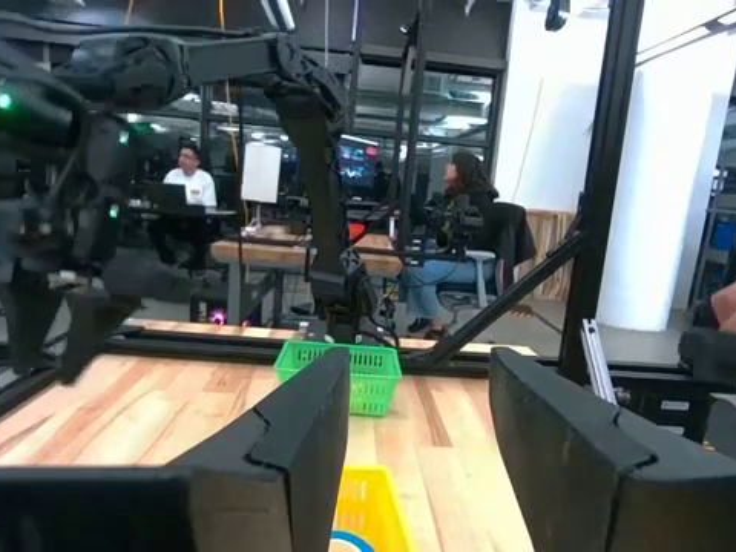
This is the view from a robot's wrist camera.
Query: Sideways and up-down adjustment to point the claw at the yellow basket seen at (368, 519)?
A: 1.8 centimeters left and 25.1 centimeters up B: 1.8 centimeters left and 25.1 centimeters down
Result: B
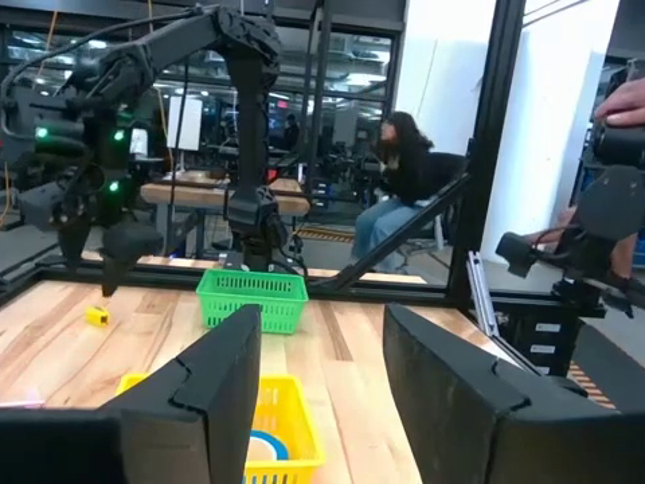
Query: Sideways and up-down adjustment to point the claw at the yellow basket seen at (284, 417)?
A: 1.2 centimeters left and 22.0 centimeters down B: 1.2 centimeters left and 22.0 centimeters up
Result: A
